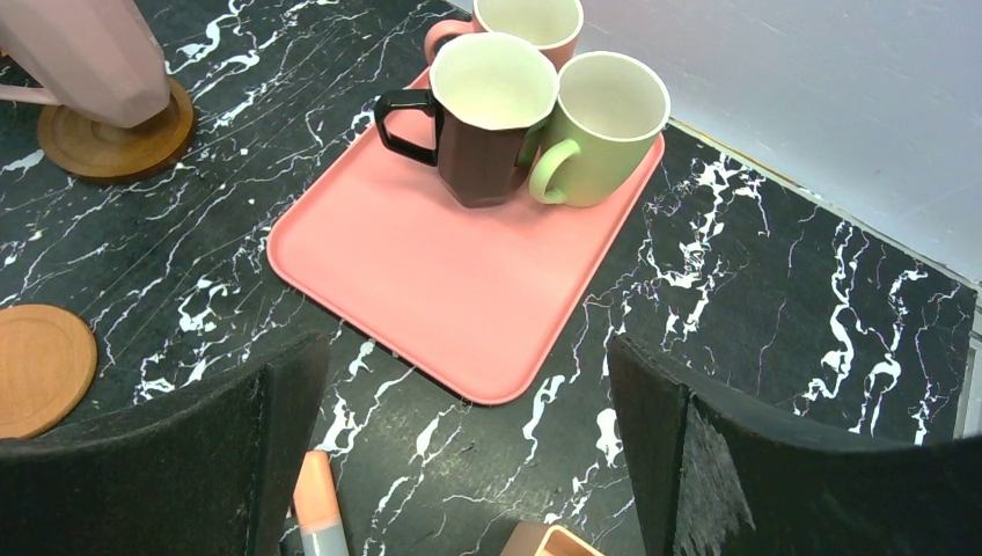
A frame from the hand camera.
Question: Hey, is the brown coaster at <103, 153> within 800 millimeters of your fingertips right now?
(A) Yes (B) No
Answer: (A)

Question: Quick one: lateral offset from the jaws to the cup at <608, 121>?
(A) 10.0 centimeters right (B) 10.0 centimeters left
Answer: (A)

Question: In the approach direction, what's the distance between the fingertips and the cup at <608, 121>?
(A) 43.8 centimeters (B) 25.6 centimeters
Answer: (B)

